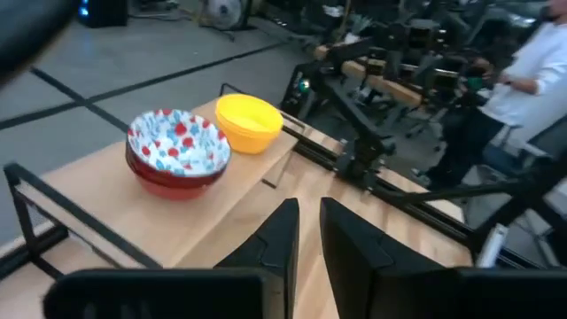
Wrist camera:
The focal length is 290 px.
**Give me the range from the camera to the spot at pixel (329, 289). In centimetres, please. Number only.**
52.4

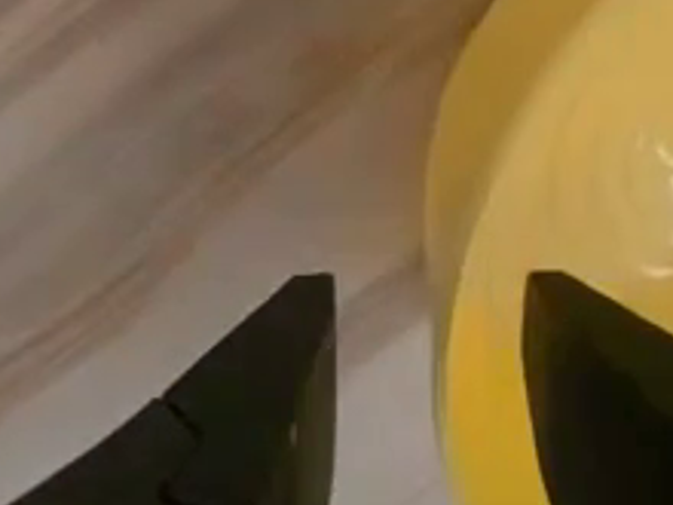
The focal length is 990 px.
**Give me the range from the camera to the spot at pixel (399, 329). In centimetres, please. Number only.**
16.8

